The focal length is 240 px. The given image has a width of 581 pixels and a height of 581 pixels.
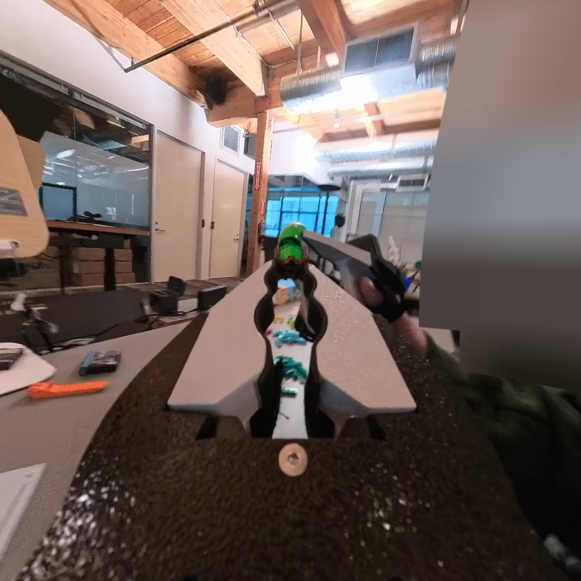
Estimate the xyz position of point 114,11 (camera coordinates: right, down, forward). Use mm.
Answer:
(-2139, -3388, 2958)

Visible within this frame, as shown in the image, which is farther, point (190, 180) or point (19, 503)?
point (190, 180)

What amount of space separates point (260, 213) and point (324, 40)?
2211mm

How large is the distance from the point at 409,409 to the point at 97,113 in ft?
15.14

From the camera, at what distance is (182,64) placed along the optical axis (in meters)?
3.74

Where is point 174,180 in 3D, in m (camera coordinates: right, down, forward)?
(-1.985, -1.881, 4.180)

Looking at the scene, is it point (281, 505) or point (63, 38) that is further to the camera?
point (63, 38)

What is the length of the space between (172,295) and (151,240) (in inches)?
156.27

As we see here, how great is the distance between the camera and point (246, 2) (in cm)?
268.4

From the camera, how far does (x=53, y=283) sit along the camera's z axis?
3125 mm

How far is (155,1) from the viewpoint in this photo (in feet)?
9.19

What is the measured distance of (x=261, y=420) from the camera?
0.894 feet

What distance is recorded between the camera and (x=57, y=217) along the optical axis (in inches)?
76.86

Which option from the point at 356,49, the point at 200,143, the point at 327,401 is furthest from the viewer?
the point at 200,143

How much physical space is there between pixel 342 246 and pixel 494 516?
15.1cm

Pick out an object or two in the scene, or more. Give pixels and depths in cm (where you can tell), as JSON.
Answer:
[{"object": "grey table", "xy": [94, 424]}, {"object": "dark box", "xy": [100, 362], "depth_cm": 35.7}, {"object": "orange brick separator", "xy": [67, 388], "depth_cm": 29.9}]

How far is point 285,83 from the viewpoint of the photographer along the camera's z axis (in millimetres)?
2875

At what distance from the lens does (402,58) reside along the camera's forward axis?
2.21m
